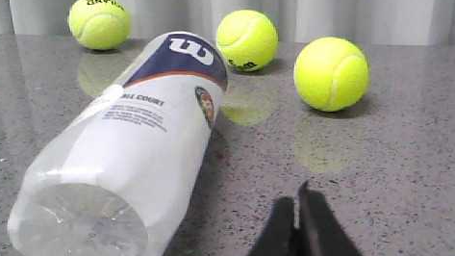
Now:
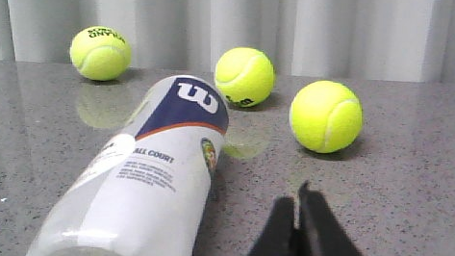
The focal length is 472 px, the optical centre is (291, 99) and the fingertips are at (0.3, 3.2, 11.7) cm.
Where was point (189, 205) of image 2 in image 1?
[184, 146]
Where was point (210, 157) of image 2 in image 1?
[206, 105]
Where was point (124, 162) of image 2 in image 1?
[111, 106]
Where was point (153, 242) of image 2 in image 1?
[143, 177]
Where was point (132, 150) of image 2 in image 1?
[119, 96]
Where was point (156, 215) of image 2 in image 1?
[145, 151]
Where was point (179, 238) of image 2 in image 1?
[174, 175]
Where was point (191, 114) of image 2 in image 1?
[184, 64]
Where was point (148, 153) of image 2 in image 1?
[136, 98]
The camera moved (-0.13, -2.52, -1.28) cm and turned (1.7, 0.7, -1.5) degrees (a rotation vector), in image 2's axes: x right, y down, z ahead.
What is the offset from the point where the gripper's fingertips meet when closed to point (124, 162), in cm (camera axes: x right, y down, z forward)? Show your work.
Match in image 1: (111, 106)
Lens distortion: small
Corrected for the turn = (111, 106) rotated by (-1.7, -0.7, 1.5) degrees = (104, 115)
Disparity in y = 115 - 162 = -47 px
Pixels from centre = 115 - 99 = 16 px
Depth = (focal length * move down - pixels from centre * move ahead) / disparity = (472 * (-2.52) - 16 * (-1.28)) / (-47) = (-1189.44 - (-20.48)) / (-47) = -1168.96 / (-47) = 24.9 cm
Right of the camera = (x - centre x) * depth / focal length = (124 - 291) * 24.9 / 472 = -8.8 cm
Down from the camera = (y - centre y) * depth / focal length = (162 - 99) * 24.9 / 472 = 3.3 cm
From the fingertips = (right, down, depth) - fingertips = (-8.8, 3.3, 24.9) - (0.3, 3.2, 11.7) = (-9.1, 0.1, 13.2) cm
Would closing now pinch that exact spot? no
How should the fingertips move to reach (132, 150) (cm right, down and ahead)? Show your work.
Match in image 1: (119, 96)
Lens distortion: small
Corrected for the turn = (119, 96) rotated by (-1.7, -0.7, 1.5) degrees = (112, 105)
Disparity in y = 105 - 150 = -45 px
Pixels from centre = 105 - 99 = 6 px
Depth = (focal length * move down - pixels from centre * move ahead) / disparity = (472 * (-2.52) - 6 * (-1.28)) / (-45) = (-1189.44 - (-7.68)) / (-45) = -1181.76 / (-45) = 26.3 cm
Right of the camera = (x - centre x) * depth / focal length = (132 - 291) * 26.3 / 472 = -8.9 cm
Down from the camera = (y - centre y) * depth / focal length = (150 - 99) * 26.3 / 472 = 2.8 cm
From the fingertips = (right, down, depth) - fingertips = (-8.9, 2.8, 26.3) - (0.3, 3.2, 11.7) = (-9.2, -0.4, 14.6) cm
Would closing now pinch that exact spot? no
